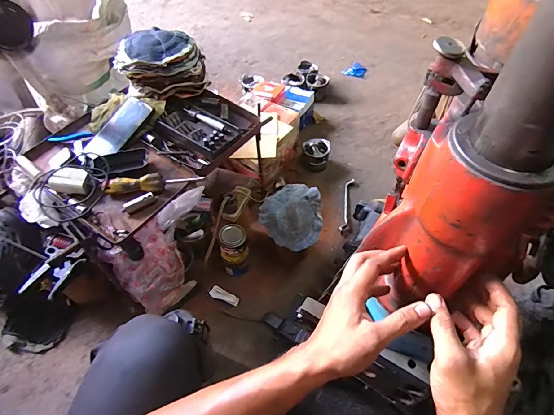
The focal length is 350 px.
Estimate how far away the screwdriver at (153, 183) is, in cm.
69.0
